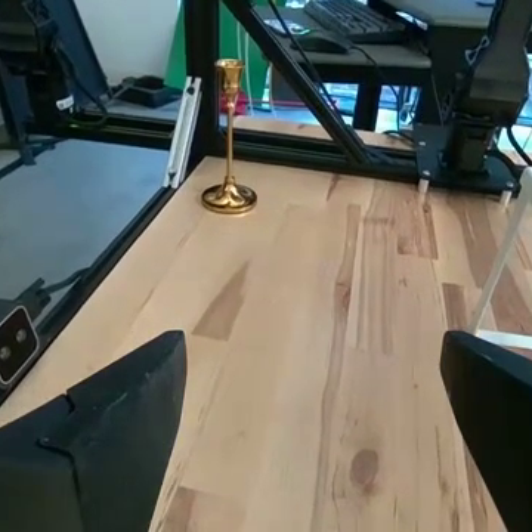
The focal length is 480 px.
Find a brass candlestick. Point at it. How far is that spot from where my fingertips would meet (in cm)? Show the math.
Where the fingertips would meet: pixel (324, 348), depth ≈ 10.9 cm
Brass candlestick: pixel (228, 198), depth ≈ 56.8 cm
Ahead = object depth - fingertip depth = 56.8 - 10.9 = 45.9 cm
Right of the fingertips ≈ -6.9 cm
Down from the fingertips ≈ -9.9 cm
Distance = sqrt(ahead^2 + right^2 + down^2) = sqrt(45.9^2 + (-6.9)^2 + (-9.9)^2) = 47.5 cm
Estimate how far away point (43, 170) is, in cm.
253.2
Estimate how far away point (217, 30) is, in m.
0.597
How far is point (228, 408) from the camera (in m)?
0.338
